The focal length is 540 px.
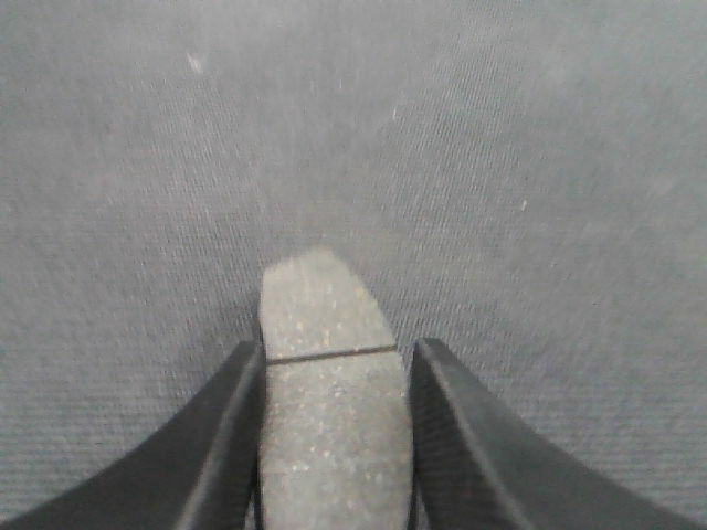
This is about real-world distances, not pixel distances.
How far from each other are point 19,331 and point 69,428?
36mm

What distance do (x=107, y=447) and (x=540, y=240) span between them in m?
0.16

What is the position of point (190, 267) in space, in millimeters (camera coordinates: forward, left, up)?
(185, 51, -9)

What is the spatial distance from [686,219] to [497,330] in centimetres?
8.9

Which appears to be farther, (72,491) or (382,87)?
(382,87)

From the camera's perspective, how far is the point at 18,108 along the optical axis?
0.709 ft

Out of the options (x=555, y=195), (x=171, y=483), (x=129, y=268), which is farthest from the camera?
(x=555, y=195)

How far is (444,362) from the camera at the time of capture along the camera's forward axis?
104 millimetres

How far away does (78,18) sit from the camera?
24.4 centimetres

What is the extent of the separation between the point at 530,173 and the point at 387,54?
0.08m

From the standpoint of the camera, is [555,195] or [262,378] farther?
[555,195]

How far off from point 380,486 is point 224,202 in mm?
124

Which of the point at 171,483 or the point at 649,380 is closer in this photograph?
the point at 171,483

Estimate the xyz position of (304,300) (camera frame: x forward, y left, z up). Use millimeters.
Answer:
(148, 10, -16)

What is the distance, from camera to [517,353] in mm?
175

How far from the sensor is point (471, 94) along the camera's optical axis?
0.23 metres

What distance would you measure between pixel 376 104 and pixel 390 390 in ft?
0.46

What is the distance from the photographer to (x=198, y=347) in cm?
17.1

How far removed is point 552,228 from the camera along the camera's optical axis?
19.9 centimetres

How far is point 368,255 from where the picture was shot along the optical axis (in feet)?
0.62

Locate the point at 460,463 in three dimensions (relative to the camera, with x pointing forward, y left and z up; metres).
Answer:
(0.078, -0.017, -0.031)

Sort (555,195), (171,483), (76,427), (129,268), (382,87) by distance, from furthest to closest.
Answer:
(382,87) → (555,195) → (129,268) → (76,427) → (171,483)

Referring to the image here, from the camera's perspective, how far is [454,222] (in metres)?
0.20
